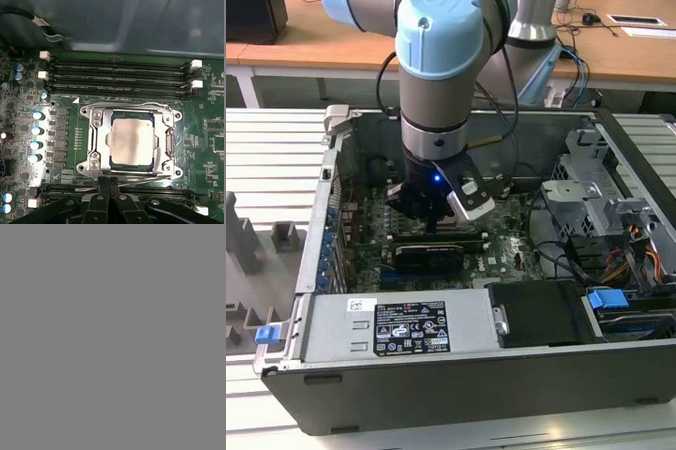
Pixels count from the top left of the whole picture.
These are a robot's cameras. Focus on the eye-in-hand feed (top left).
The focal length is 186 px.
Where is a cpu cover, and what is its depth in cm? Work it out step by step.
Position in the image: (95, 140)
Edge pixels: (88, 141), (173, 143)
Size in the image = √((173 - 88)² + (143 - 141)²) = 85 px
Real size ≈ 8.2 cm
Depth = focal length × real size / size in the image = 186 × 8.2 / 85 = 17.9 cm
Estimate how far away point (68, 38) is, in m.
0.181
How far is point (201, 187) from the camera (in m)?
0.178
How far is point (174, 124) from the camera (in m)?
0.180
